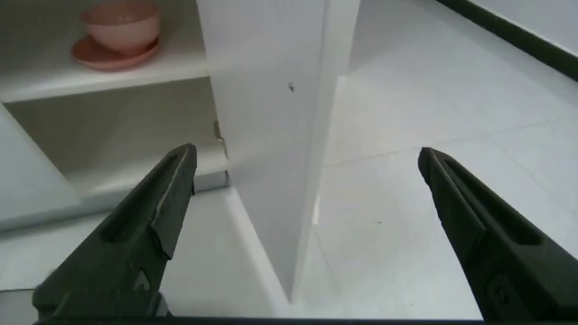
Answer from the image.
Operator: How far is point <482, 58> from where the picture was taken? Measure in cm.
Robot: The camera depth at point <482, 58> is 144.9 cm.
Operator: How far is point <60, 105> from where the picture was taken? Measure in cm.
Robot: The camera depth at point <60, 105> is 90.8 cm.
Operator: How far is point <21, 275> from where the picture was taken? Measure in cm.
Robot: The camera depth at point <21, 275> is 70.1 cm.
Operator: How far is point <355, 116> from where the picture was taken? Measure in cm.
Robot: The camera depth at point <355, 116> is 113.6 cm.
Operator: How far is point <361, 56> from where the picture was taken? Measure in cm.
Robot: The camera depth at point <361, 56> is 144.3 cm.
